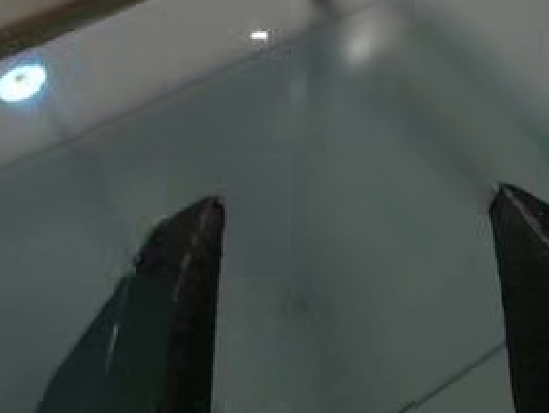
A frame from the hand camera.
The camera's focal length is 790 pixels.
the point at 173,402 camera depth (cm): 7.5
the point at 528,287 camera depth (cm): 9.4
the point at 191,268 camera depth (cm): 9.1
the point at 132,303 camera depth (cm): 8.4
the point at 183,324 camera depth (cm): 8.3
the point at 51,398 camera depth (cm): 7.8
